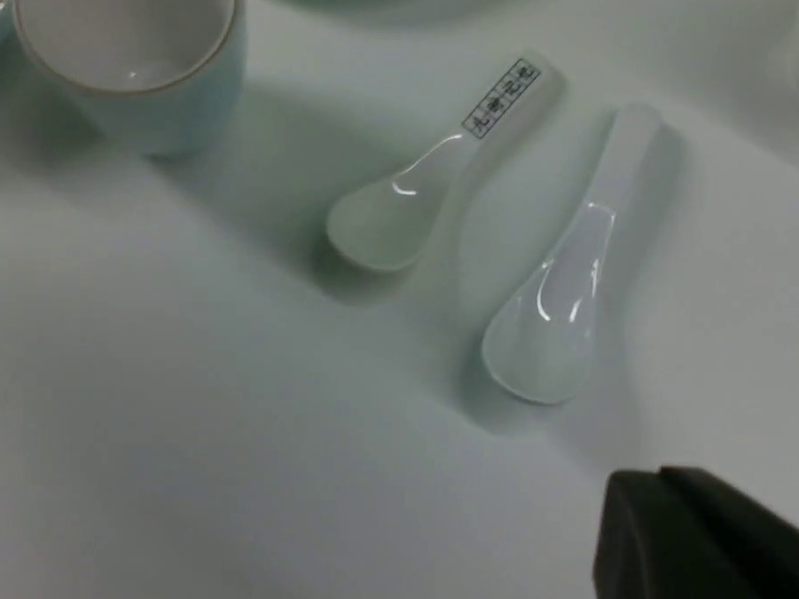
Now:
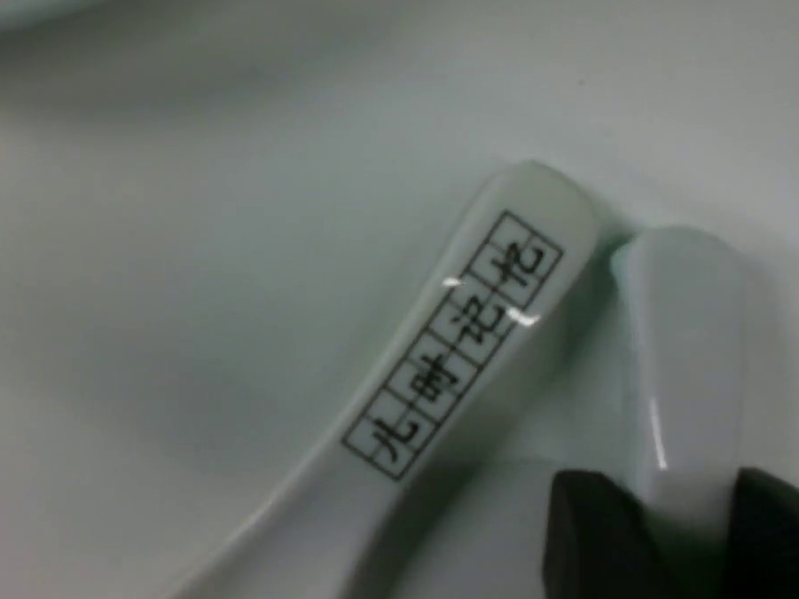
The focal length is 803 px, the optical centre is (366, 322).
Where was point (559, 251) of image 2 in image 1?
[538, 72]
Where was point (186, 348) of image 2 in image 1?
[404, 102]
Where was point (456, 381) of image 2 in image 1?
[503, 106]
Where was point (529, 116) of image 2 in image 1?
[529, 39]
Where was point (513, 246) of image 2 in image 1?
[523, 68]
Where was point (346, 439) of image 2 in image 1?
[463, 123]
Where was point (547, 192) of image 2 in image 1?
[535, 57]
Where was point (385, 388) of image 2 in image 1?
[478, 106]
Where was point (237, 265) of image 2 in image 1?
[425, 76]
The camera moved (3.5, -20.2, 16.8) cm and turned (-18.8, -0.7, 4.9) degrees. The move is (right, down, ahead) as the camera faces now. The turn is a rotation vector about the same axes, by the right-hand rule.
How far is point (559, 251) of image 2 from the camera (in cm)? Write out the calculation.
Match in image 1: (538, 72)
Lens distortion: small
Corrected for the turn = (538, 72) rotated by (18.8, 0.7, -4.9) degrees = (542, -283)
Disparity in y = -283 − 251 = -534 px
Pixels from centre = -283 − 322 = -605 px
Depth = (focal length × move down − pixels from centre × move ahead) ÷ disparity = (803 × (-20.2) − (-605) × 16.8) ÷ (-534) = (-16220.6 − (-10164)) ÷ (-534) = -6056.6 ÷ (-534) = 11.3 cm
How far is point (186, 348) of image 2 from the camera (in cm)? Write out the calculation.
Match in image 1: (404, 102)
Lens distortion: small
Corrected for the turn = (404, 102) rotated by (18.8, 0.7, -4.9) degrees = (386, -226)
Disparity in y = -226 − 348 = -574 px
Pixels from centre = -226 − 322 = -548 px
Depth = (focal length × move down − pixels from centre × move ahead) ÷ disparity = (803 × (-20.2) − (-548) × 16.8) ÷ (-574) = (-16220.6 − (-9206.4)) ÷ (-574) = -7014.2 ÷ (-574) = 12.2 cm
